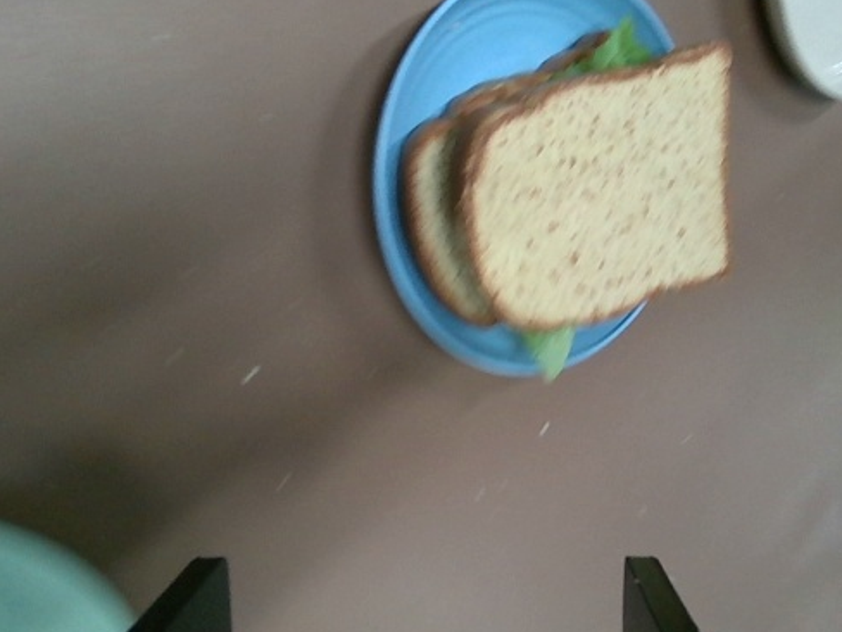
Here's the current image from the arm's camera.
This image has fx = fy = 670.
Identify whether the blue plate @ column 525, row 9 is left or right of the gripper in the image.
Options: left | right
right
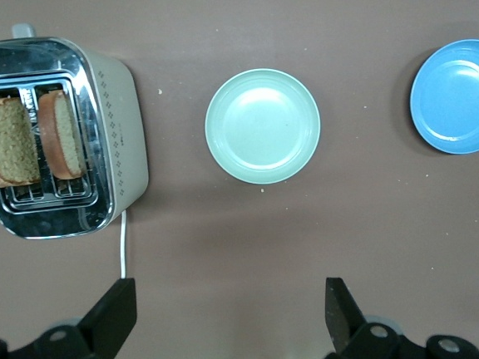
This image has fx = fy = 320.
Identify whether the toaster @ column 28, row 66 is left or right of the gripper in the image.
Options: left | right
left
